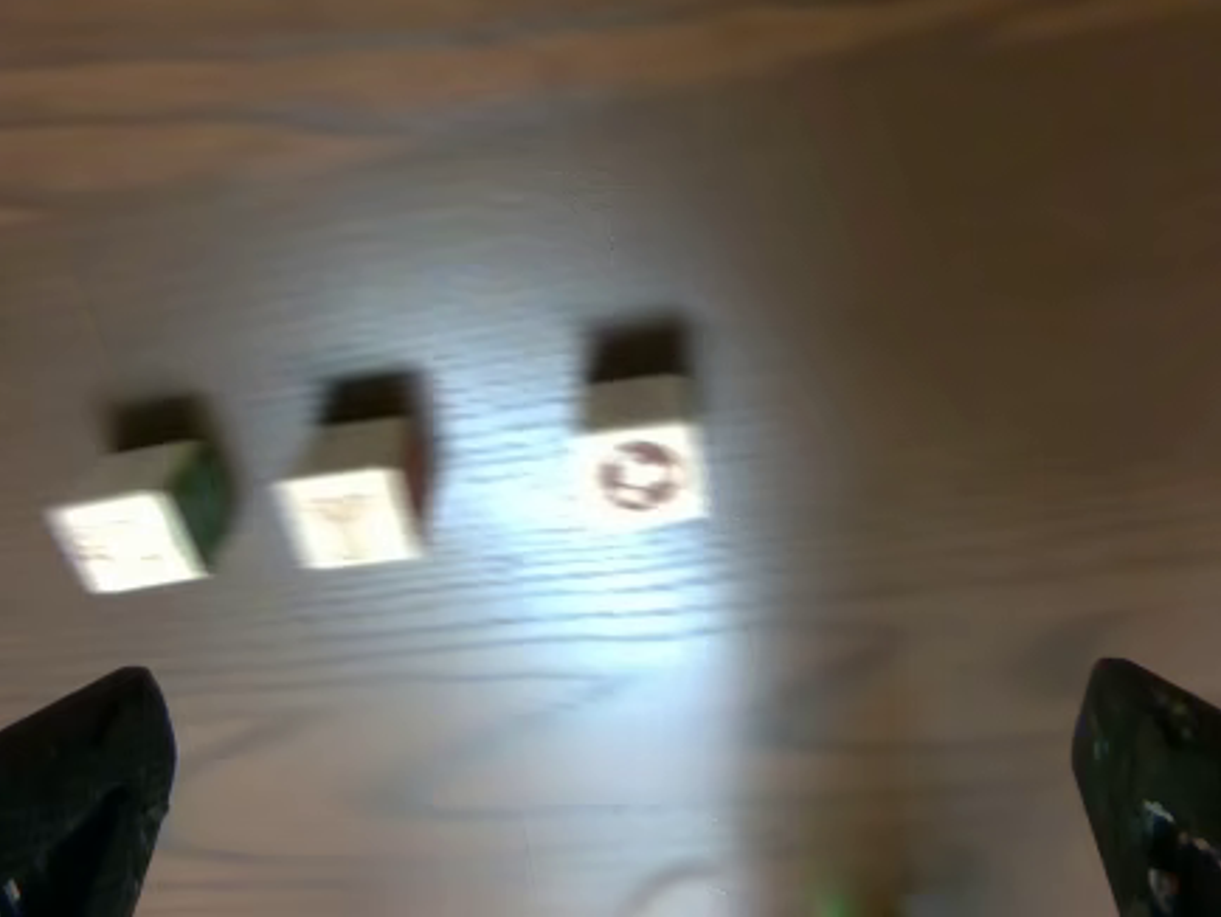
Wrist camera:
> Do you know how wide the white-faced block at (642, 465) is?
32 mm
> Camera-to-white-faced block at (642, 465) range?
233 mm
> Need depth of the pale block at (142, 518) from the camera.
241 mm
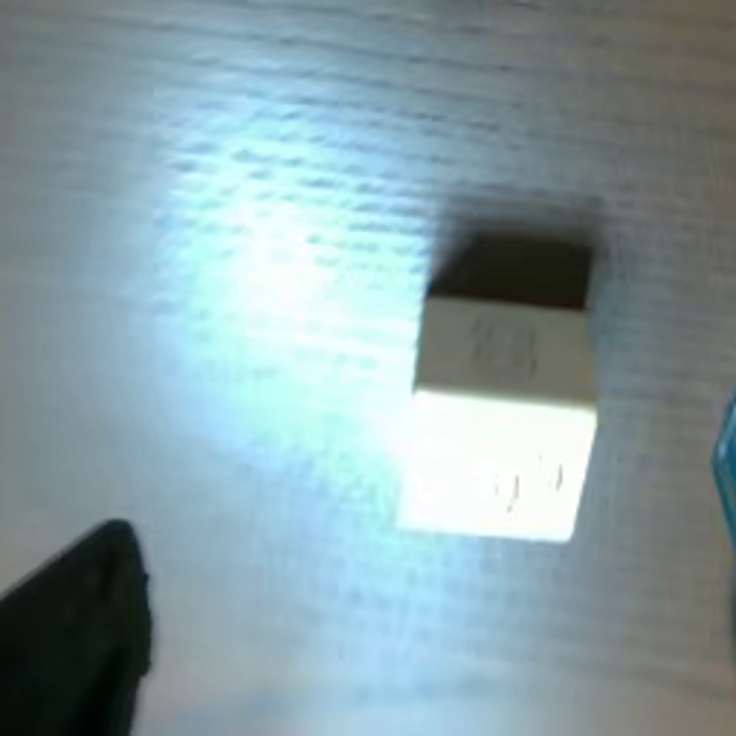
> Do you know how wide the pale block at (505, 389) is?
29 mm
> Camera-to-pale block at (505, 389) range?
152 mm
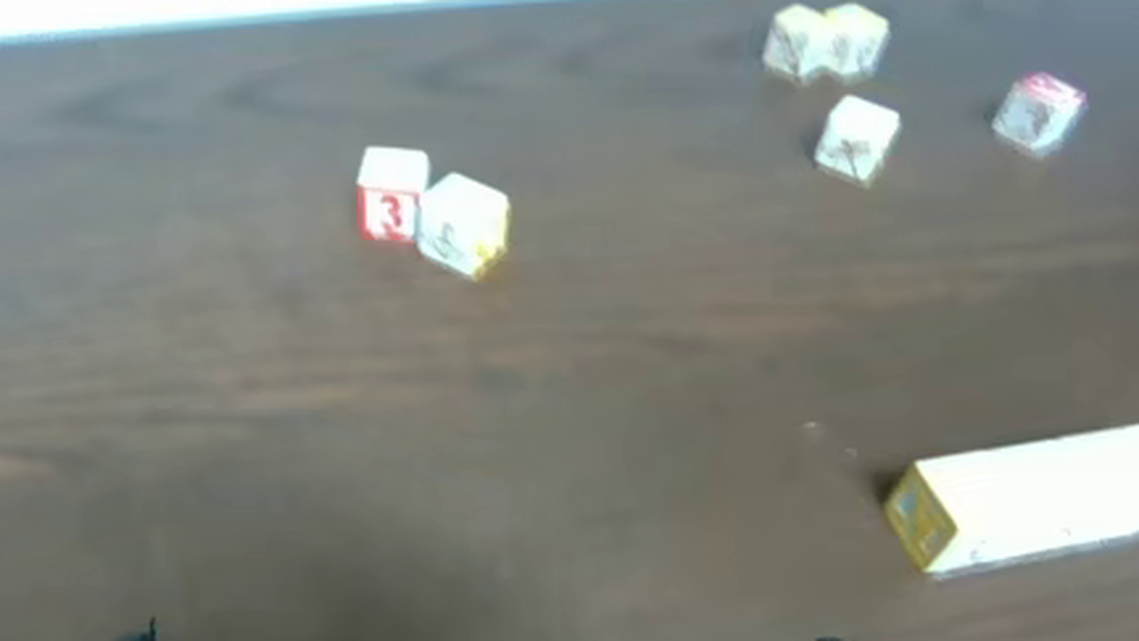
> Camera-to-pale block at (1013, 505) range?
289 mm
